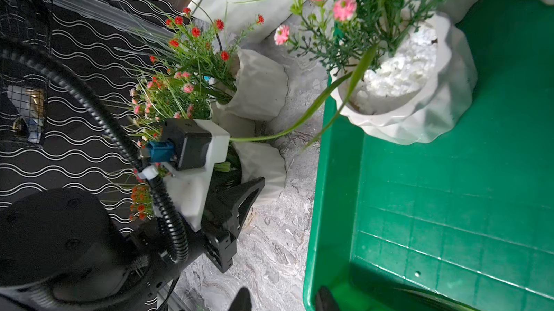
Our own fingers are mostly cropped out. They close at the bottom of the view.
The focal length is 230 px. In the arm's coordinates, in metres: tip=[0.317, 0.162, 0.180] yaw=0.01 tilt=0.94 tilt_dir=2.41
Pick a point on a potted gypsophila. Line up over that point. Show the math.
Potted gypsophila: pixel (392, 50)
Where the gripper would land: (418, 246)
Gap right in the picture ≈ 0.012 m (as if seen from straight overhead; perspective puts the point's pixel left of the landing spot)
Gap up in the picture ≈ 0.139 m
Picture right, in the arm's axes = (cos(yaw), sin(yaw)) = (cos(0.01), sin(0.01)) = (1.000, 0.010)
Picture up, in the arm's axes = (-sin(yaw), cos(yaw)) = (-0.010, 1.000)
Move = gap right × picture right + gap up × picture up = 0.012 × (1.000, 0.010) + 0.139 × (-0.010, 1.000) = (0.011, 0.139) m
Target = tip + move = (0.317, 0.162) + (0.011, 0.139) = (0.328, 0.301) m
Length of the move = √(0.011² + 0.139²) = 0.139 m
Lined up already (within 0.02 m)? 0.139 ≥ 0.02, so no
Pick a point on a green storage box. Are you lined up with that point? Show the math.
Green storage box: pixel (485, 215)
Where the gripper would land: (418, 246)
Gap right in the picture ≈ 0.048 m
Gap up in the picture ≈ 0.029 m
Picture right, in the arm's axes = (cos(yaw), sin(yaw)) = (cos(0.01), sin(0.01)) = (1.000, 0.010)
Picture up, in the arm's axes = (-sin(yaw), cos(yaw)) = (-0.010, 1.000)
Move = gap right × picture right + gap up × picture up = 0.048 × (1.000, 0.010) + 0.029 × (-0.010, 1.000) = (0.048, 0.029) m
Target = tip + move = (0.317, 0.162) + (0.048, 0.029) = (0.365, 0.191) m
Length of the move = √(0.048² + 0.029²) = 0.056 m
Lined up (within 0.02 m)? 0.056 ≥ 0.02, so no
